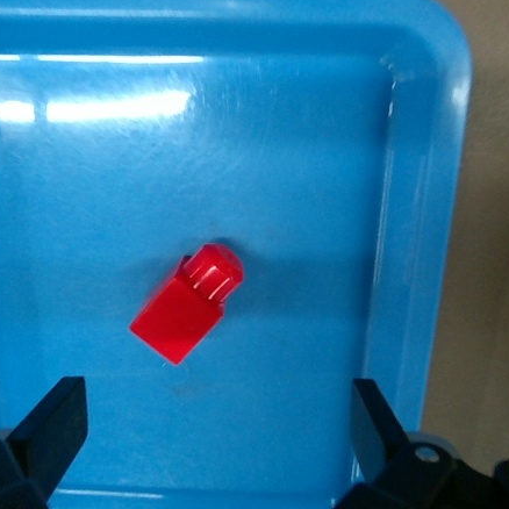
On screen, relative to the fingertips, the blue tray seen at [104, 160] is higher.
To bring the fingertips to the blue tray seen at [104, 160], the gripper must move 6.0 centimeters to the left, 9.3 centimeters up and 6.6 centimeters forward.
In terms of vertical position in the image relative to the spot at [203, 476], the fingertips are further up.
